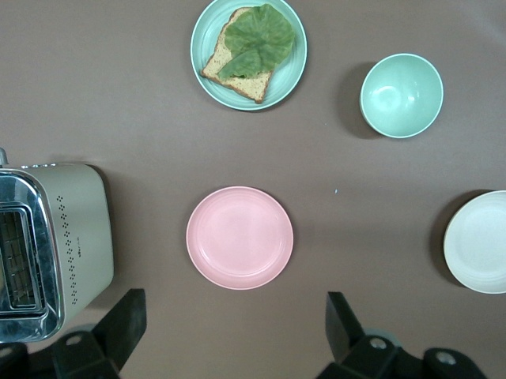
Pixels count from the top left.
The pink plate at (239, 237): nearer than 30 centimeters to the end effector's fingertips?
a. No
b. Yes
a
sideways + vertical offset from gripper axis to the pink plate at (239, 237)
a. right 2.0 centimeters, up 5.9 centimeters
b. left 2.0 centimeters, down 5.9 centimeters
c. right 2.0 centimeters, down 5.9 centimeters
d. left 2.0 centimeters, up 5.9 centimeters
b
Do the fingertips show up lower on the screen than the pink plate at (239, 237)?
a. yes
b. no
a
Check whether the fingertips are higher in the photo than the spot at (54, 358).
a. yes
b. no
a
